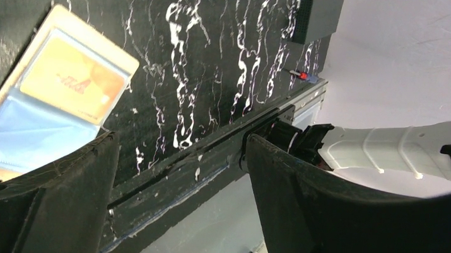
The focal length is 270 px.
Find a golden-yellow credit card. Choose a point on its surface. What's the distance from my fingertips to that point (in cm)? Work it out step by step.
Where the fingertips would meet: pixel (181, 137), depth ≈ 14.9 cm
Golden-yellow credit card: pixel (77, 83), depth ≈ 25.6 cm
Forward = object depth − fingertip depth = 25.6 − 14.9 = 10.7 cm
Right of the fingertips ≈ -9.9 cm
Down from the fingertips ≈ -3.8 cm
Straight-line distance = √(forward² + right² + down²) = √(10.7² + (-9.9)² + (-3.8)²) = 15.1 cm
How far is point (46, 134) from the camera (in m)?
0.25
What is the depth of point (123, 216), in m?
0.39
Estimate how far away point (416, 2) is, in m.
0.57
